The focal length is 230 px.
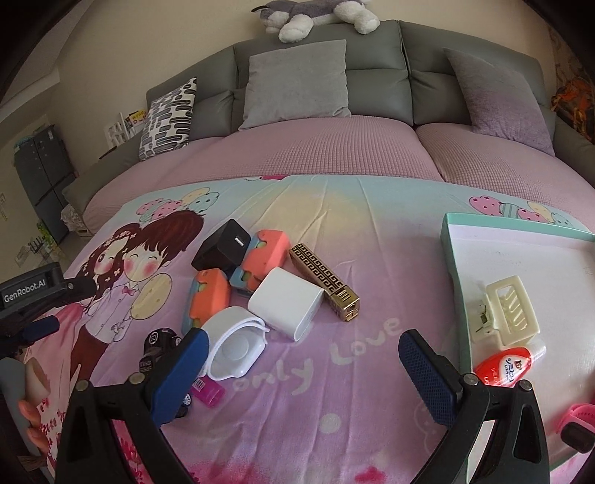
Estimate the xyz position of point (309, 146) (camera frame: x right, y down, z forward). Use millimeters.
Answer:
(18, -253, 450)

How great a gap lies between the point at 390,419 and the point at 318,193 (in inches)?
10.43

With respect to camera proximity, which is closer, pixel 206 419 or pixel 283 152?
pixel 206 419

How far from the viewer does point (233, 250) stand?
0.20 metres

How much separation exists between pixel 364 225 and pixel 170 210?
1.050ft

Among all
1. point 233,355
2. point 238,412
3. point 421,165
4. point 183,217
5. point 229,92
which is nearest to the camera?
point 238,412

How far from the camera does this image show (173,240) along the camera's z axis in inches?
10.91

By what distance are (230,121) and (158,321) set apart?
1027 millimetres

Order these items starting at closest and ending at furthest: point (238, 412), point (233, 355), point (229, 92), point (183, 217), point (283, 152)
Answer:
point (238, 412) < point (233, 355) < point (183, 217) < point (283, 152) < point (229, 92)

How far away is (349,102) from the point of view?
26.16 inches

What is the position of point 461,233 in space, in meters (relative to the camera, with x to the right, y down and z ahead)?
(0.158, -0.029, 0.185)

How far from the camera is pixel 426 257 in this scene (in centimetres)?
18.9

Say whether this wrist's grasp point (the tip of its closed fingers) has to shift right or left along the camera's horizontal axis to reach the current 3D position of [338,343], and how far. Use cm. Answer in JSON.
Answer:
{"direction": "right", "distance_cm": 2.5}

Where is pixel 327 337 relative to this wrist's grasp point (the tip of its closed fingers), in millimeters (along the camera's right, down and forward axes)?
(18, 18, 31)

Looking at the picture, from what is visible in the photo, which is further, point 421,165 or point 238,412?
point 421,165

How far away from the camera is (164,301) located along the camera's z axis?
0.693ft

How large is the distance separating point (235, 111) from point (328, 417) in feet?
3.74

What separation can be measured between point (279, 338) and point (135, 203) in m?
0.51

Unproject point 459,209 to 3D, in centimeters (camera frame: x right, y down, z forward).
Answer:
(19.2, -6.5, 22.5)

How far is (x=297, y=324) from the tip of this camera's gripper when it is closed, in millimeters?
20

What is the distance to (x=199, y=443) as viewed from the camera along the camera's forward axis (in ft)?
0.36

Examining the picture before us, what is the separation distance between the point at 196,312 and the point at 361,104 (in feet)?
2.76

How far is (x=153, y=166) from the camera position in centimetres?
74.4

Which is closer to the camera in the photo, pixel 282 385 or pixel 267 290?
pixel 282 385

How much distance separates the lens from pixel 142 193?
1.944 feet

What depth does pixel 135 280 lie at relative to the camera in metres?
0.25

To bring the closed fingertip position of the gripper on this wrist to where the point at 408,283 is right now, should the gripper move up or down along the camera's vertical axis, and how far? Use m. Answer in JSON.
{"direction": "up", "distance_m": 0.019}
